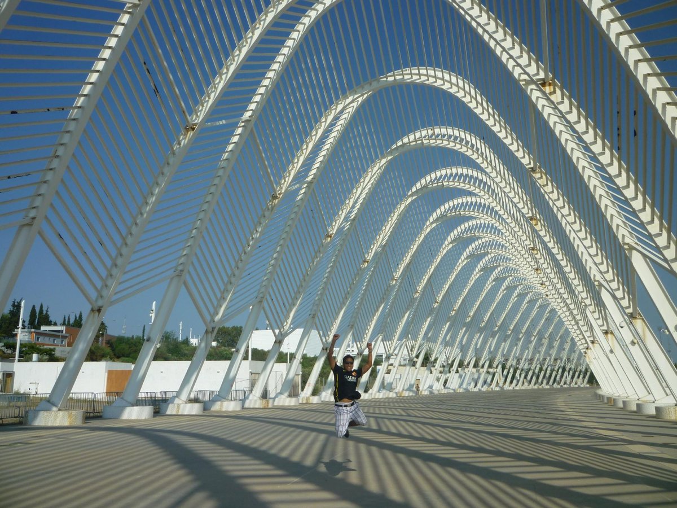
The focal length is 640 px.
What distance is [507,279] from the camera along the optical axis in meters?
59.0

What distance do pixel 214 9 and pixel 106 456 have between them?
10.4 meters

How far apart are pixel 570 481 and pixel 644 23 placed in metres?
7.98

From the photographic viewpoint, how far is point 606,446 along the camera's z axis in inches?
376

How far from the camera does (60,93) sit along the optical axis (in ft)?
36.8

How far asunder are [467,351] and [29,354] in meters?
38.7

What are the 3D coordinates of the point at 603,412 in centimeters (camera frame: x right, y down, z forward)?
(835, 501, 2033)

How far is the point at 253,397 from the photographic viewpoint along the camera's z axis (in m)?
23.9

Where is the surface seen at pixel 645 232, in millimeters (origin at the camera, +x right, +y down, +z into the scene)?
(6123, -433, 12852)

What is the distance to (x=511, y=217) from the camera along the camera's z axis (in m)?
30.8

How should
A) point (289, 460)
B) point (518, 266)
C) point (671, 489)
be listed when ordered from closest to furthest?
1. point (671, 489)
2. point (289, 460)
3. point (518, 266)

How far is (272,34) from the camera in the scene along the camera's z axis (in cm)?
1794

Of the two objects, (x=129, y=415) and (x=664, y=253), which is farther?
(x=129, y=415)

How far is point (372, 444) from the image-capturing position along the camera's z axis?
993 centimetres

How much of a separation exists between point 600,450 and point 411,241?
2878 centimetres

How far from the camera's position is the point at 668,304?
1420 cm

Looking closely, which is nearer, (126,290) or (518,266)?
(126,290)

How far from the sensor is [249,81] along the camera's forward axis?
1734 cm

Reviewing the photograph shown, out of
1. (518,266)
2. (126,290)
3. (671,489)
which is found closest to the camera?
(671,489)

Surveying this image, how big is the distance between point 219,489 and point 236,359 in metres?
16.5

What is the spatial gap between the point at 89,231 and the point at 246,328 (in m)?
9.36

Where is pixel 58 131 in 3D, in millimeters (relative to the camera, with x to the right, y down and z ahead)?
(-4983, -2187, 11492)

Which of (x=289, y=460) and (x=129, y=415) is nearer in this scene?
(x=289, y=460)
